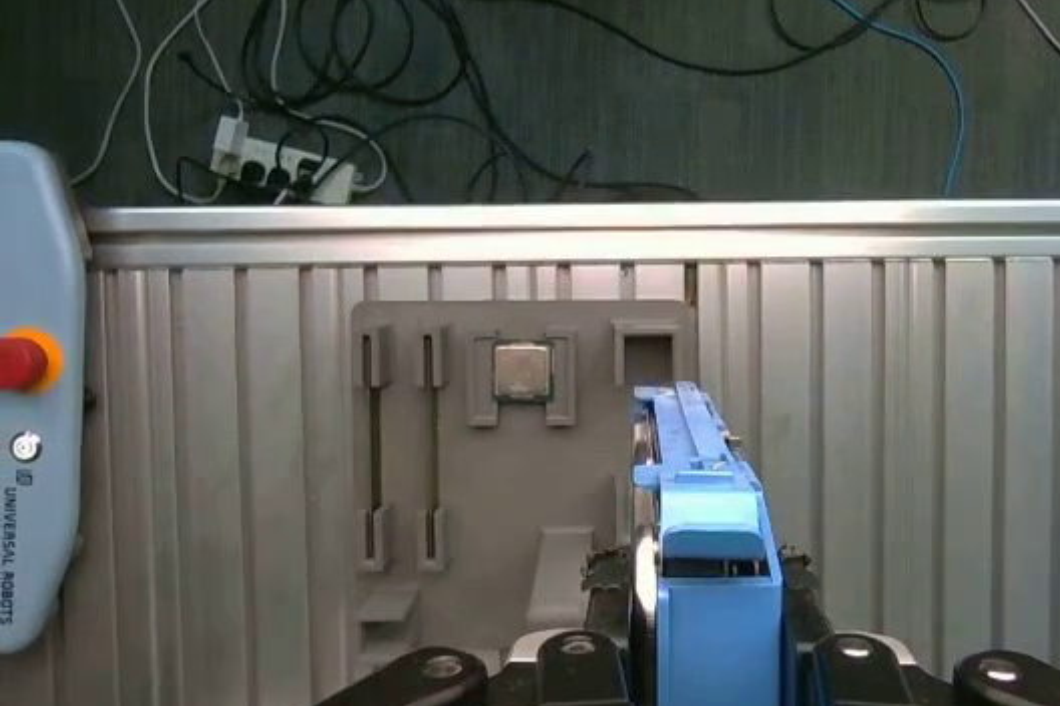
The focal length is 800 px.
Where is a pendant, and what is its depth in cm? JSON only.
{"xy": [31, 406], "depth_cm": 44.6}
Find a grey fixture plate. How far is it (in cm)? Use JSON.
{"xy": [524, 466], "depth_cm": 48.8}
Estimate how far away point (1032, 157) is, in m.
1.364
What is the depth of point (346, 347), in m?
0.490
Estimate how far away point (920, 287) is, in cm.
50.6
